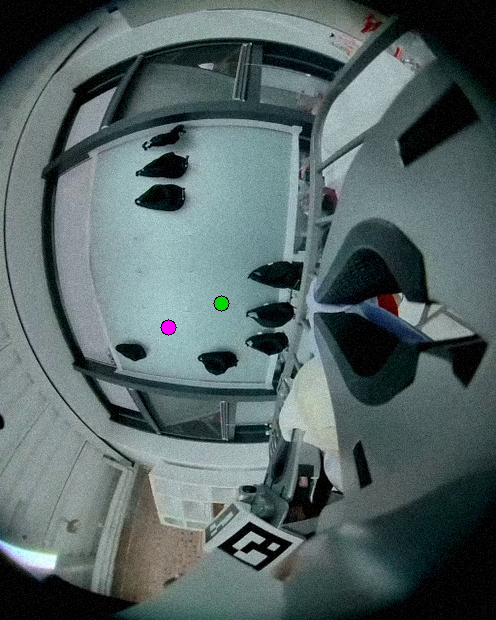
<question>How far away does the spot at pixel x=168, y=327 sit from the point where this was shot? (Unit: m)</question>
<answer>0.845 m</answer>
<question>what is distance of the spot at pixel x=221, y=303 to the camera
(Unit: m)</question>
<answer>0.798 m</answer>
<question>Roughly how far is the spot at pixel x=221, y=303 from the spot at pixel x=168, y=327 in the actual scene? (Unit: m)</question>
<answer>0.368 m</answer>
